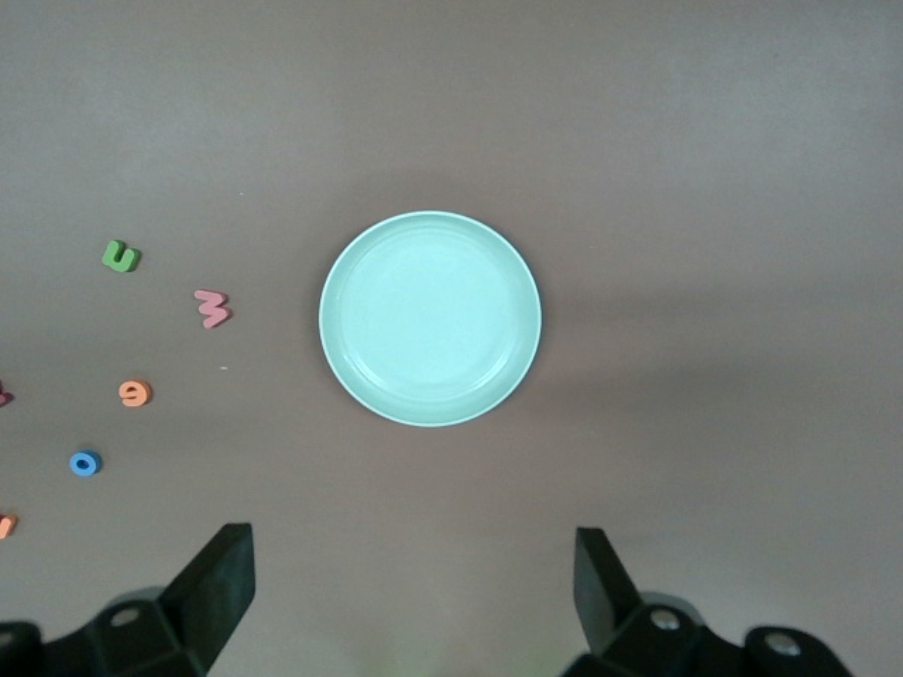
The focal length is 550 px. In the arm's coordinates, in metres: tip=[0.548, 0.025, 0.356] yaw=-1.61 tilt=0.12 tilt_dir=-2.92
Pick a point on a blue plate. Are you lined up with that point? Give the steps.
Blue plate: at (431, 316)
Going straight down, the gripper lands at: (427, 316)
Offset right in the picture ≈ 0.004 m
Offset up in the picture ≈ -0.001 m
Picture right, in the arm's axes = (cos(yaw), sin(yaw)) = (cos(-1.61), sin(-1.61)) = (-0.039, -0.999)
Picture up, in the arm's axes = (-sin(yaw), cos(yaw)) = (0.999, -0.039)
Move = offset right * picture right + offset up * picture up = 0.004 * (-0.039, -0.999) + (-0.001) * (0.999, -0.039) = (-0.001, -0.004) m
Target = tip + move = (0.548, 0.025) + (-0.001, -0.004) = (0.547, 0.021) m
Distance to move = sqrt((-0.001)^2 + (-0.004)^2) = 0.004 m
Lined up (within 0.02 m)? 0.004 < 0.02, so yes
